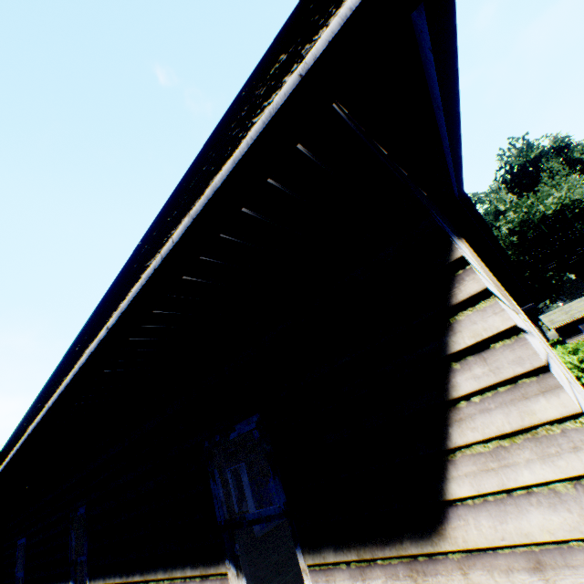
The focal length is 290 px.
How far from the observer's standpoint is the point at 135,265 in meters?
1.79

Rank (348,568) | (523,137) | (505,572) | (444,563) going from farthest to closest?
(523,137) > (348,568) > (444,563) > (505,572)

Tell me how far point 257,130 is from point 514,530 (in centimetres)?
230

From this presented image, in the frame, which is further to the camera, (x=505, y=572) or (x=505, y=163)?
(x=505, y=163)

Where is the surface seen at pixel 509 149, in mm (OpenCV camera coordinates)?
(45464, -29833, 61000)

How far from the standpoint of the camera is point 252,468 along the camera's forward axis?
10.9 metres

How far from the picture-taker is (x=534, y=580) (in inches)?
55.4

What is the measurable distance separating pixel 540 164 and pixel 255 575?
255 ft

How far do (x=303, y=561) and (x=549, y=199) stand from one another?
65.7m

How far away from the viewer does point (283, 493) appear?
2424mm

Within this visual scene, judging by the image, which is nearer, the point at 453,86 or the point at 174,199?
the point at 174,199

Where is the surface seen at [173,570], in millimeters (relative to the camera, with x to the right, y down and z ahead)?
(-1337, 3155, 3305)

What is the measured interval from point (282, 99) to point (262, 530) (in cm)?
1254

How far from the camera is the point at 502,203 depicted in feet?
191

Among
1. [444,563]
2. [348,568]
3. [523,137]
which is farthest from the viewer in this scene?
[523,137]

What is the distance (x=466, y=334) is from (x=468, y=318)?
92 millimetres

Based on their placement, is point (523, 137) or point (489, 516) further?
point (523, 137)

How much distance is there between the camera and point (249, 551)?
28.3 ft

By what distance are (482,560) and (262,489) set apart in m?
11.1

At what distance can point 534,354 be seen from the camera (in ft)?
4.95

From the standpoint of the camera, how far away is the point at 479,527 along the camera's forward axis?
1.57m

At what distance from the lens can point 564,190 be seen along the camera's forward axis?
156 feet

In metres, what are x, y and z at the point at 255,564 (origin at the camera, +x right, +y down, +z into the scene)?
(-0.91, 6.87, 7.36)
